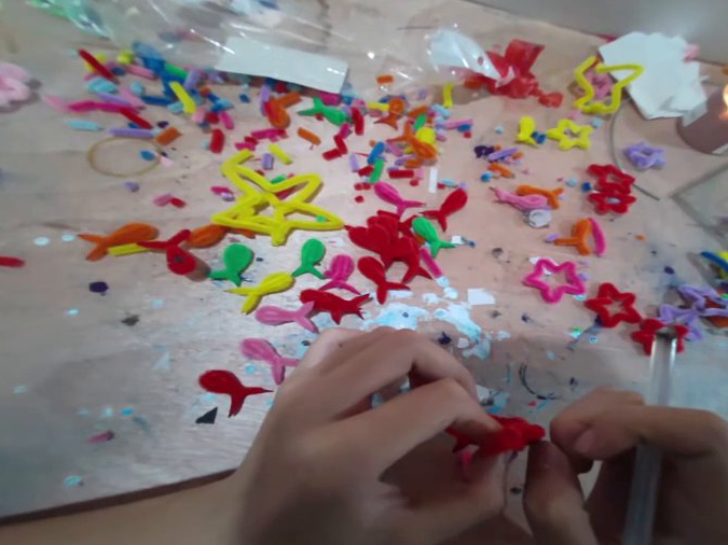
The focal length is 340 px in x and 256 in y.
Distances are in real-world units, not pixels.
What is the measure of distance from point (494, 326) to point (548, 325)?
1.59 inches

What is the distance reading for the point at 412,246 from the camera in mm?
227

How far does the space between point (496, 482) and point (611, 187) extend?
28.3 centimetres

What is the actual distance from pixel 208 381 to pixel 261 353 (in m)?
0.03

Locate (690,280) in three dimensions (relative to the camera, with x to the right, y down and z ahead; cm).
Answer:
(25.6, 0.8, 23.2)

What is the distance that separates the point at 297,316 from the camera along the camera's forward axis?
0.692ft

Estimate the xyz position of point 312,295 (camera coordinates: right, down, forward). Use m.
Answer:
(-0.029, 0.018, 0.211)

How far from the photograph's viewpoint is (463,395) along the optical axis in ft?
0.35

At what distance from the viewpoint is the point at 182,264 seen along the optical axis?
21.7 centimetres

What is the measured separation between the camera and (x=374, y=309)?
22.3cm

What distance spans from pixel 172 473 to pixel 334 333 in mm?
140

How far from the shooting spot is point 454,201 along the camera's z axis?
24.6cm

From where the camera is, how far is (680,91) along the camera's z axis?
0.928ft

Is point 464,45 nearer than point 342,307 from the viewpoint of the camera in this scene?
No

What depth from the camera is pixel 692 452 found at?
0.08 metres

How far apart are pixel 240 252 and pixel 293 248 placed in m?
0.03

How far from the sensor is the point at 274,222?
0.24 metres

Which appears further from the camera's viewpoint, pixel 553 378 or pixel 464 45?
pixel 464 45

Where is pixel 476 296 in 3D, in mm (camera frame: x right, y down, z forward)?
(77, 22, 226)

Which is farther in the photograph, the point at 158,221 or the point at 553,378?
the point at 158,221

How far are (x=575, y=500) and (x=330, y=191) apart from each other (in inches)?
9.84
